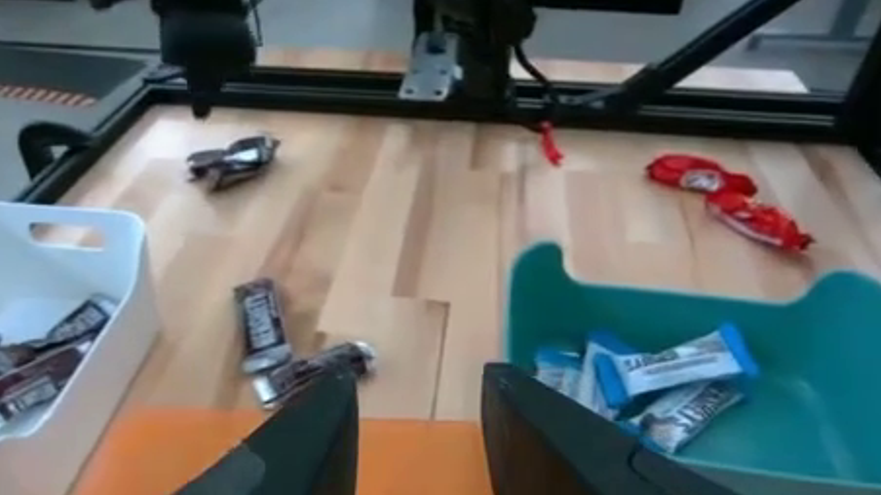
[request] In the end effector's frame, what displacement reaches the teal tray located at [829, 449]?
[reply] Right 24.3 cm / down 14.8 cm / forward 19.3 cm.
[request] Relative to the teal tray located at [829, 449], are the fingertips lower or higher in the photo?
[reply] Higher.
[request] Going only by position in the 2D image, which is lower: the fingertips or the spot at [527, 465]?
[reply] The spot at [527, 465].
